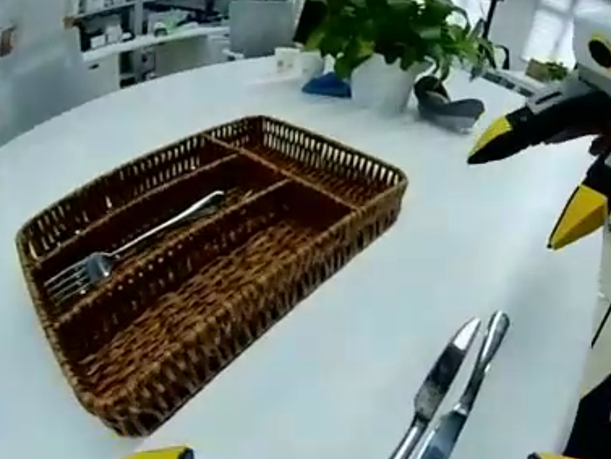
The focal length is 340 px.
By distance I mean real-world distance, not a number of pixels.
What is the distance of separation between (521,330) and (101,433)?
1.166ft

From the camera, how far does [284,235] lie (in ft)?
1.075

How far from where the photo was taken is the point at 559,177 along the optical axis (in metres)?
0.578

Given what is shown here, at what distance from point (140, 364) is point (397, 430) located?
0.607ft

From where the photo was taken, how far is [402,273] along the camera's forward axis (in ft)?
1.005

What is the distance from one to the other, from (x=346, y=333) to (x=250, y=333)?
7.3cm

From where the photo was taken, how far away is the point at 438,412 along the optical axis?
197 mm

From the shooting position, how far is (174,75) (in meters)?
0.921

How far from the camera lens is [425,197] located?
1.391ft

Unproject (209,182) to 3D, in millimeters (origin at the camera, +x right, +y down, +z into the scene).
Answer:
(-105, -53, 362)

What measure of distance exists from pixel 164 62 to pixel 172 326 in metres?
3.053

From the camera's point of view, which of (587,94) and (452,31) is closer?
(587,94)

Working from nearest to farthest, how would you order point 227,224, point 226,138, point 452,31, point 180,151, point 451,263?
1. point 227,224
2. point 451,263
3. point 180,151
4. point 226,138
5. point 452,31

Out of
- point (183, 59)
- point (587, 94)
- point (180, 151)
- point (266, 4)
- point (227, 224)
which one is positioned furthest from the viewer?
point (183, 59)

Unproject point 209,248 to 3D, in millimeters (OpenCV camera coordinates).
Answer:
(-82, 15, 286)

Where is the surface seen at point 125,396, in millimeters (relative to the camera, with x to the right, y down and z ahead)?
(-101, 83, 150)

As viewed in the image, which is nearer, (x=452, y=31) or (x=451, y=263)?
(x=451, y=263)

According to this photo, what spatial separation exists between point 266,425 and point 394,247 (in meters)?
0.215

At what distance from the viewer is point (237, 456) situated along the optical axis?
0.561 ft

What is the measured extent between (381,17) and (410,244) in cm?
47.7

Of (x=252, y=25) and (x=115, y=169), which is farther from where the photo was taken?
(x=252, y=25)

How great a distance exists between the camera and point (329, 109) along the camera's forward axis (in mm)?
676

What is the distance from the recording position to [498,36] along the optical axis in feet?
12.037
